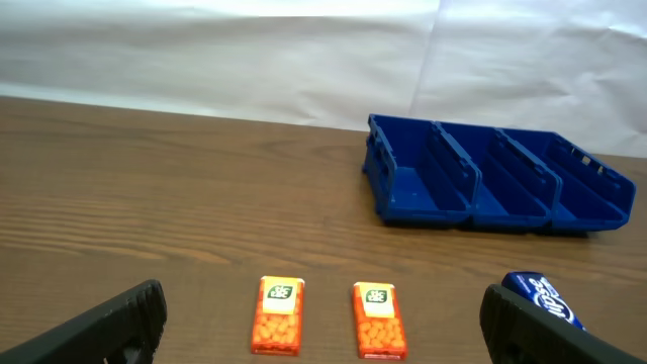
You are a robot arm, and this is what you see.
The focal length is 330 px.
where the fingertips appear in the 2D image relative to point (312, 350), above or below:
Above
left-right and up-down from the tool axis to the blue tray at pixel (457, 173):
150mm right, then 91mm down
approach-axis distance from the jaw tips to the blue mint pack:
172mm
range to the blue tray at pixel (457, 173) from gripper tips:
343mm
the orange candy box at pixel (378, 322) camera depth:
267mm
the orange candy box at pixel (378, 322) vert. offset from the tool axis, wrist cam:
147mm down
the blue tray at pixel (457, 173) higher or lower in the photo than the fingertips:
Higher
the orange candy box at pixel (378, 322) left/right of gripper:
Right
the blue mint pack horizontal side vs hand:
Right
